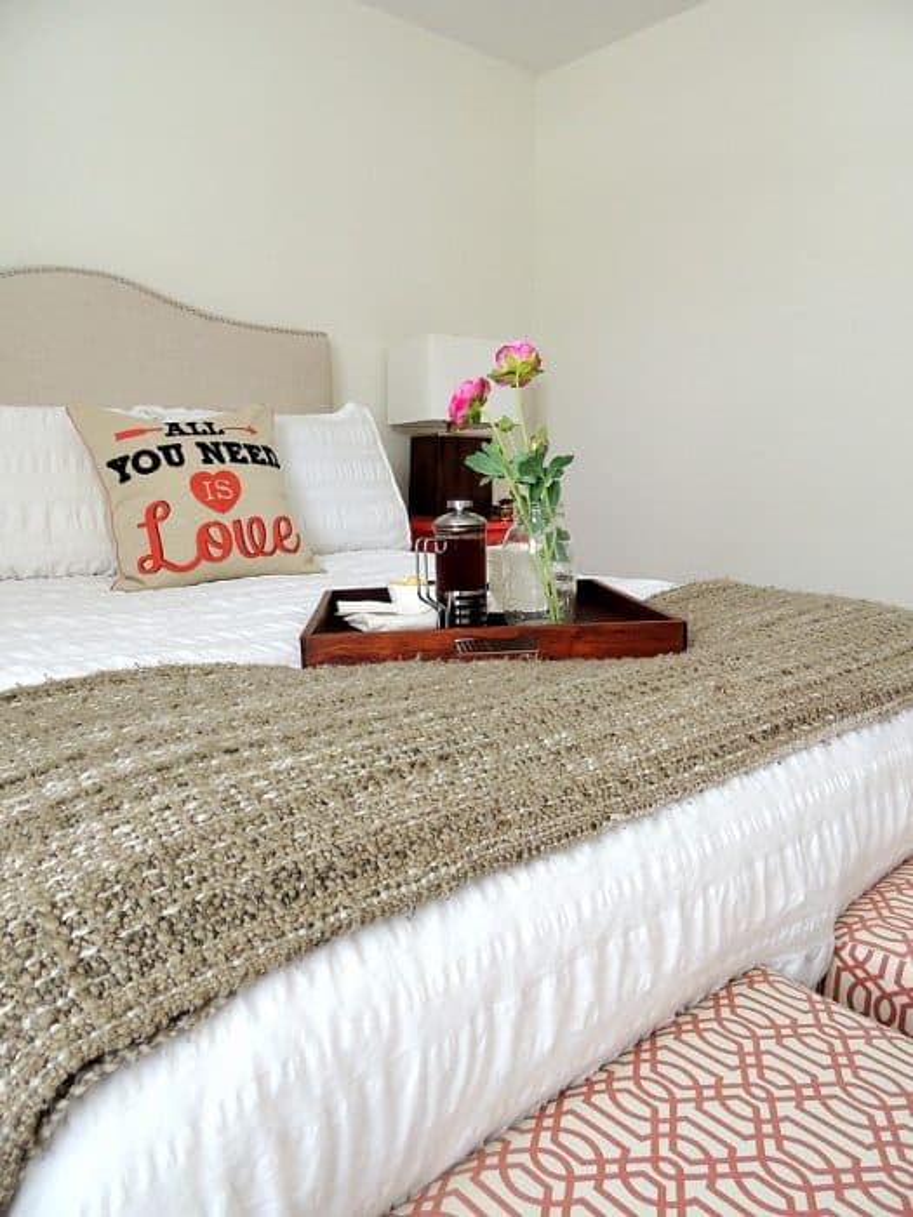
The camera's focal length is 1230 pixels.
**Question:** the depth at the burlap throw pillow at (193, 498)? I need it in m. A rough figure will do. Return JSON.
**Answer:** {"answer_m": 2.14}

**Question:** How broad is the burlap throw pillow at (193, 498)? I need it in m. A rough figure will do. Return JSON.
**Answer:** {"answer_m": 0.37}

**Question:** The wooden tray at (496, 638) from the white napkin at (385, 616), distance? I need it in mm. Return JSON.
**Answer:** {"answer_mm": 154}

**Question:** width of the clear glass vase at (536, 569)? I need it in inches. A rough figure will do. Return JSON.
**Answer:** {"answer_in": 4}

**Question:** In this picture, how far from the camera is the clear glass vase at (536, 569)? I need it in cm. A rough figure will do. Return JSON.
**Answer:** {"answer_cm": 166}

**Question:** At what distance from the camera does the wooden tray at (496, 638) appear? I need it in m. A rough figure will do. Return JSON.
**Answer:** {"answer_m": 1.54}

